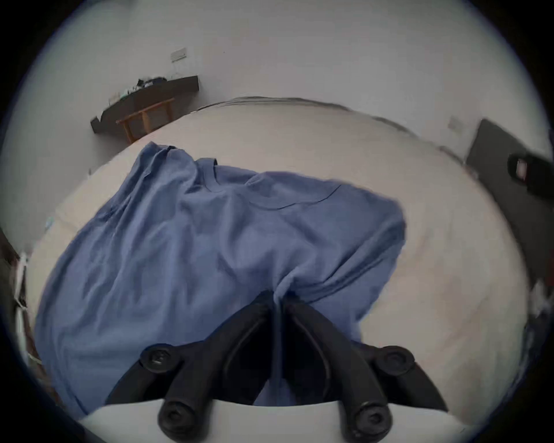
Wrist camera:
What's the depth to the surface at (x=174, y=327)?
That's 10 centimetres.
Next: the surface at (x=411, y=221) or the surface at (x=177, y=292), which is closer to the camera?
Closer: the surface at (x=177, y=292)
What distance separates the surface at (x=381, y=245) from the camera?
That's 15 centimetres.
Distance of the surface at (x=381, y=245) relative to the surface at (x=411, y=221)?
Straight line: 10 centimetres.
